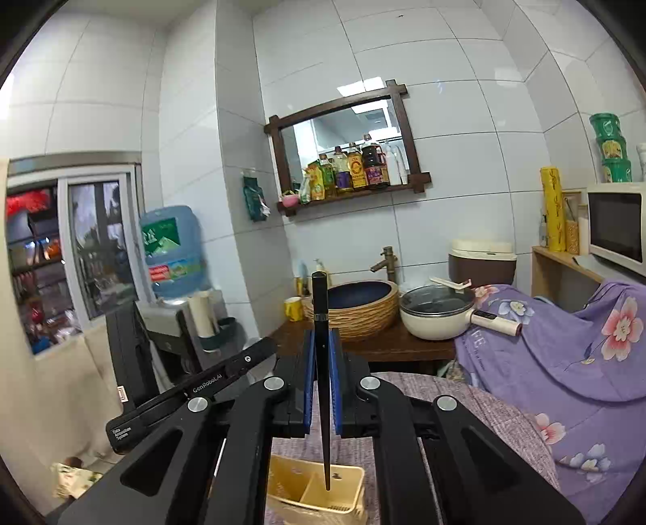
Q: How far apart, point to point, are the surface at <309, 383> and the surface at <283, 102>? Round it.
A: Approximately 147 cm.
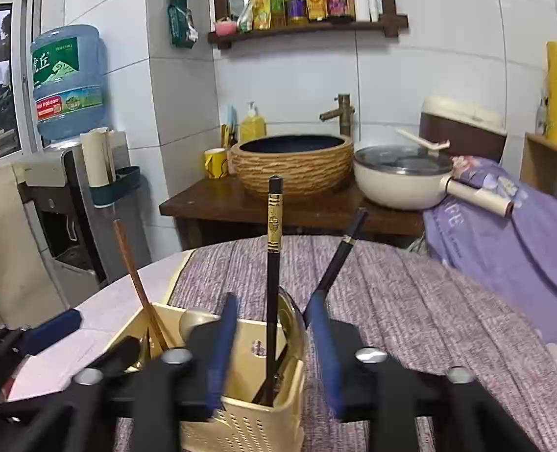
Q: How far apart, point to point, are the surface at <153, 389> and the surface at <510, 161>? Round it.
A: Approximately 130 cm.
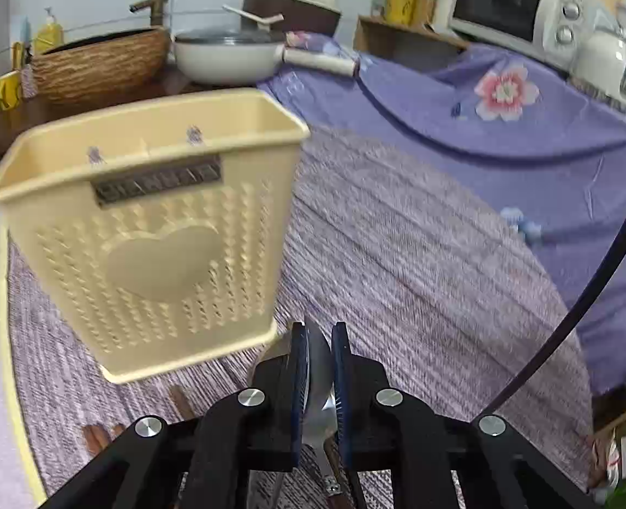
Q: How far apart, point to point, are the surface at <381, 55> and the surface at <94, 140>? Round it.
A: Approximately 131 cm.
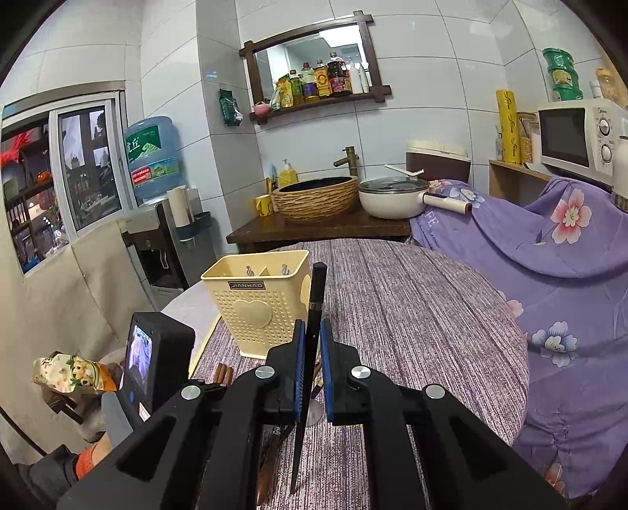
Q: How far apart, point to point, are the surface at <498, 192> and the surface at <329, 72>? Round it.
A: Approximately 105 cm.
